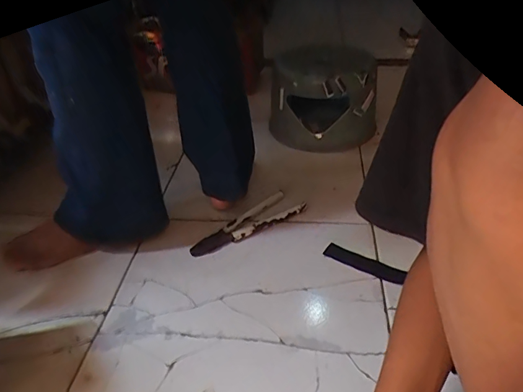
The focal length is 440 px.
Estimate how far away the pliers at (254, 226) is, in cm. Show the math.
Opposite edges: (191, 255), (305, 202)
True span across the view ≈ 22.0 cm
Apparent span = sqrt((305 - 191)^2 + (255 - 202)^2) = 126 px
Distance from the camera = focal length * true span / apparent span = 440 * 22.0 / 126 = 76.8 cm
